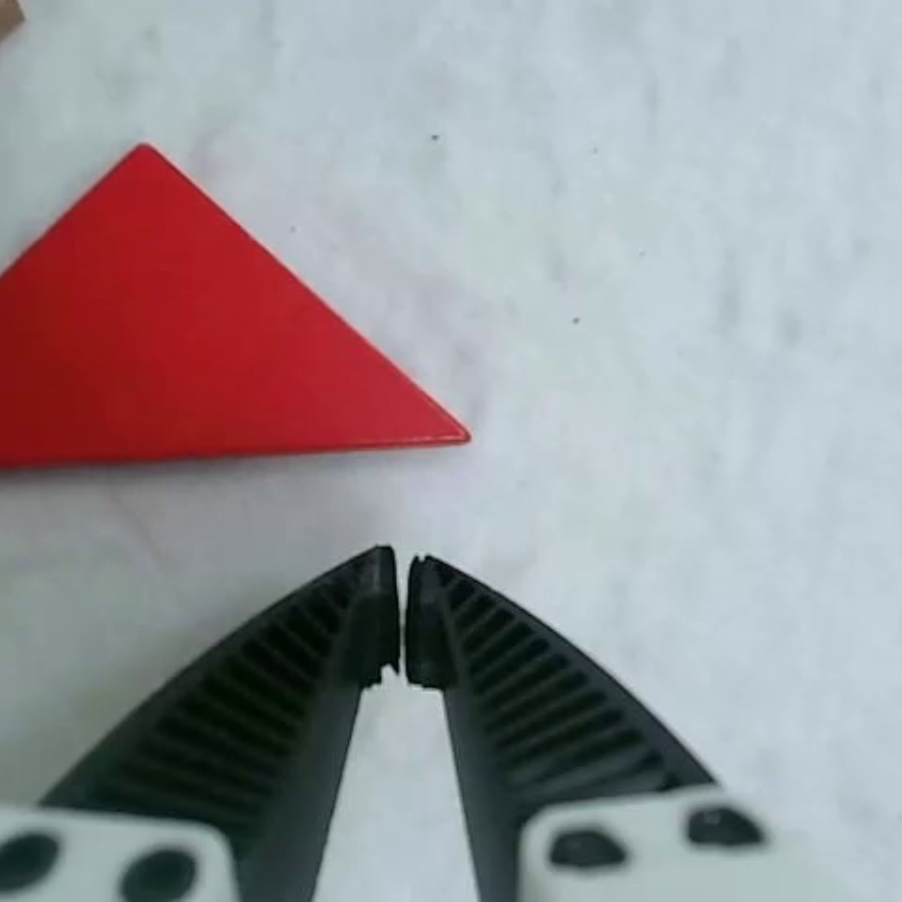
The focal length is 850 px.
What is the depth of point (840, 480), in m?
0.15
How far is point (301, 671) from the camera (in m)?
0.10
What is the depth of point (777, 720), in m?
0.15
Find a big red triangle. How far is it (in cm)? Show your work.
Pixel: (138, 339)
Endpoints: (135, 147), (152, 461)
Size in pixels = √((152 − 135)² + (461 − 147)²) = 314 px
Real size ≈ 4.8 cm
Distance from the camera = focal length × real size / size in pixels = 850 × 4.8 / 314 = 13.0 cm
